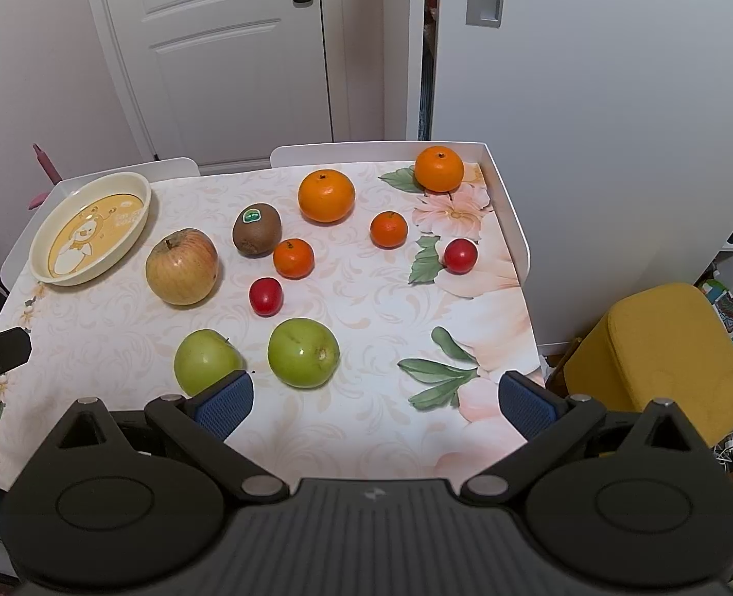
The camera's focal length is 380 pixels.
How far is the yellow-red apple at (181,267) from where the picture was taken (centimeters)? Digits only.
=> 30.1
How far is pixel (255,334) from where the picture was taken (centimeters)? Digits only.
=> 32.2
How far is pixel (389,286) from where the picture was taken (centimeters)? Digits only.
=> 34.9
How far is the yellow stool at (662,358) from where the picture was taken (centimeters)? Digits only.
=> 61.7
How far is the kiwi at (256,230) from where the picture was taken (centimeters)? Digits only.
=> 35.4
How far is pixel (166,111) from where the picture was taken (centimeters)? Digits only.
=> 117.8
